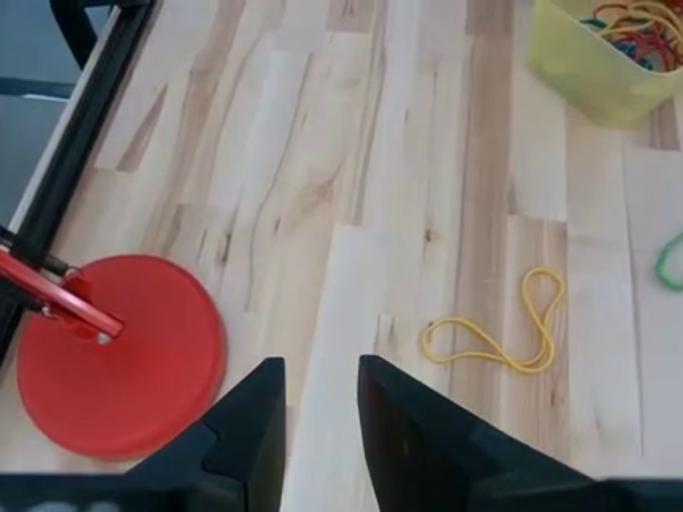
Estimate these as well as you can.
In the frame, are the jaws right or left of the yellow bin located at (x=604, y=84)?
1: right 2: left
2

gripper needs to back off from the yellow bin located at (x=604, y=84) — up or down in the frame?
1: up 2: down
2

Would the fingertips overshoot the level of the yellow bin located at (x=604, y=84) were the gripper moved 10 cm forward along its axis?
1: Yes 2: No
2

